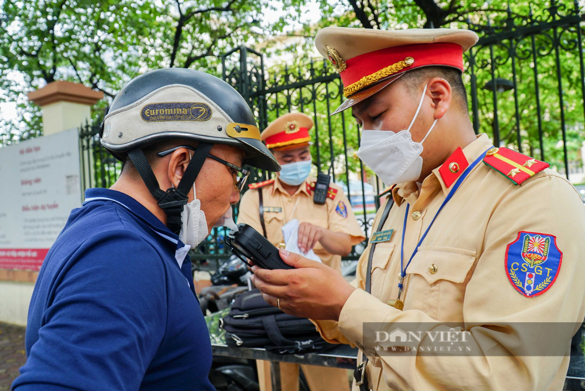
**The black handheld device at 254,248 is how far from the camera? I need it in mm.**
roughly 863mm

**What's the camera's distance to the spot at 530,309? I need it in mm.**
roughly 675mm

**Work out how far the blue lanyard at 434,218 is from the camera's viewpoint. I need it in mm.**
roughly 844mm

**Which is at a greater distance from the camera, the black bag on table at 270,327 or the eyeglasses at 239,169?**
the black bag on table

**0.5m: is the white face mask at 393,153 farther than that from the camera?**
yes

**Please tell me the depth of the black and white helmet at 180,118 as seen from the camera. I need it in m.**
roughly 0.78m

